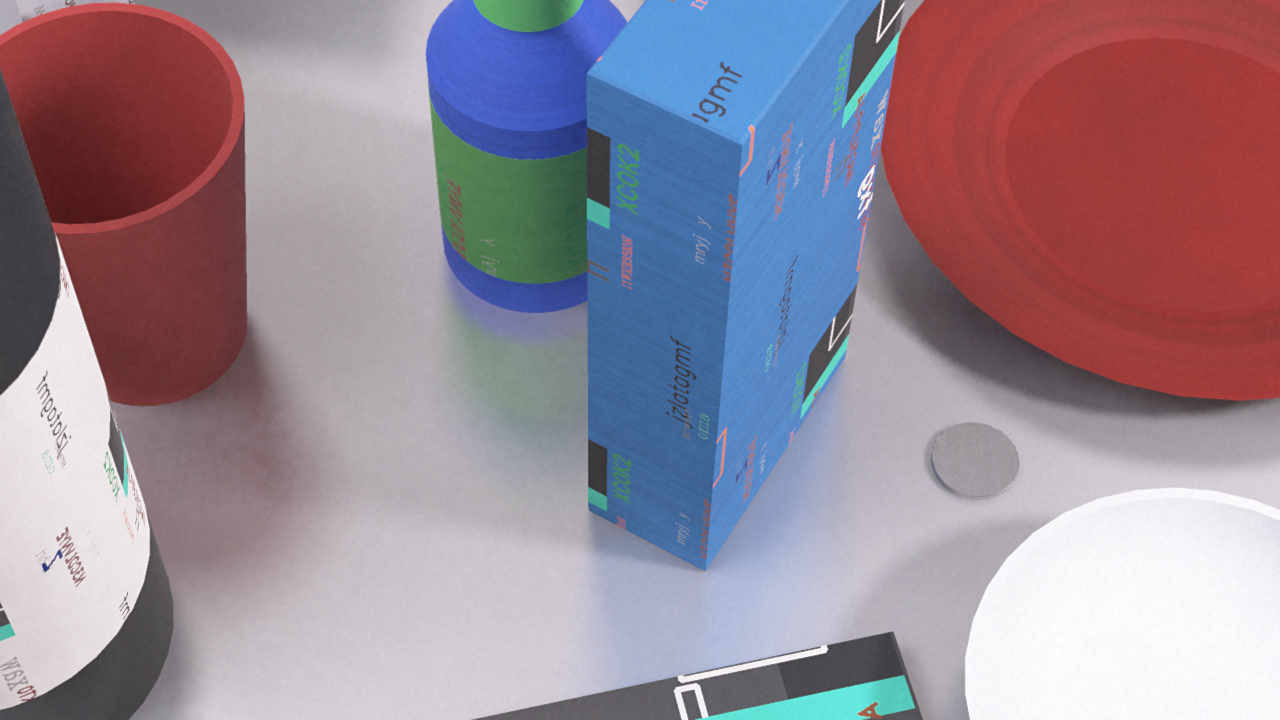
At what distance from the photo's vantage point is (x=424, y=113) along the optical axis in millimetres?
704

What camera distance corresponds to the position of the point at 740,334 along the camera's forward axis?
0.531 metres

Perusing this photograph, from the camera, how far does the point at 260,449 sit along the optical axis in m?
0.634

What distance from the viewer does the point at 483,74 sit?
589 millimetres

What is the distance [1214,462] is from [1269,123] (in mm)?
128

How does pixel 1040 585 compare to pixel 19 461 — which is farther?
pixel 1040 585

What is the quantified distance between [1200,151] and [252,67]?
0.300 meters

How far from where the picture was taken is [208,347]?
628 mm

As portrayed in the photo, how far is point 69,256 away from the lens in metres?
0.565

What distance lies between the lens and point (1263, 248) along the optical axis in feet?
2.214

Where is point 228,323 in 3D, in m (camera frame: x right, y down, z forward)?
(-0.116, -0.010, 0.629)

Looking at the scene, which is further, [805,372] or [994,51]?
[994,51]

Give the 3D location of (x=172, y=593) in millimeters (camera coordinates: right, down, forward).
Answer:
(-127, 64, 607)

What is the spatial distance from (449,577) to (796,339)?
11.7 centimetres

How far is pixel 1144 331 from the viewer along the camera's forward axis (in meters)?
0.649

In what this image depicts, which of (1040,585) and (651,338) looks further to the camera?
(1040,585)

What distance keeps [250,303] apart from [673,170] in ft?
0.721
